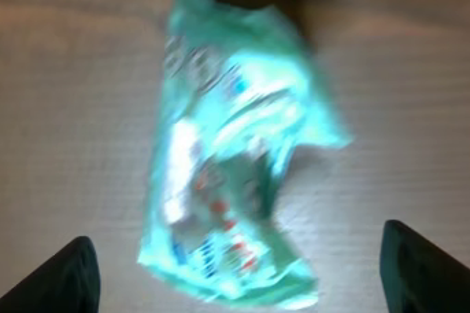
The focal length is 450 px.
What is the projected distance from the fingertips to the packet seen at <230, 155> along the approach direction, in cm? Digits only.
5
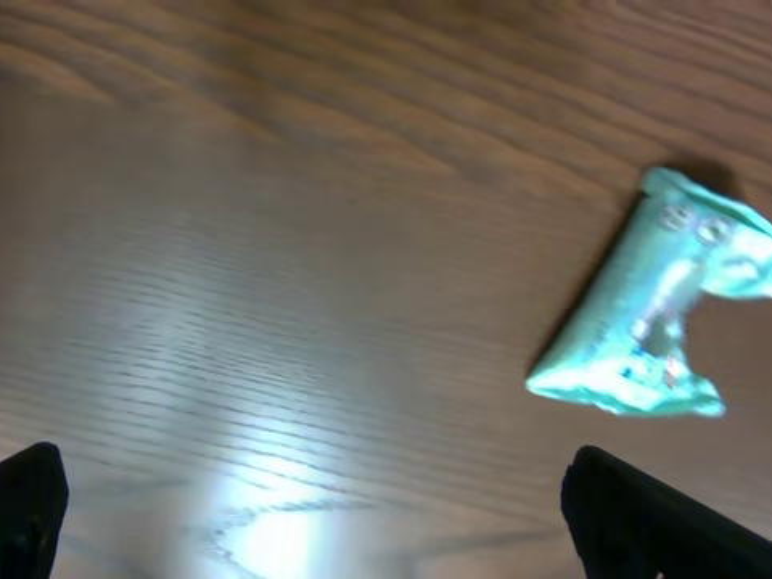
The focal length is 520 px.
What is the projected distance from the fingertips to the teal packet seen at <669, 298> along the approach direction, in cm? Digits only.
14
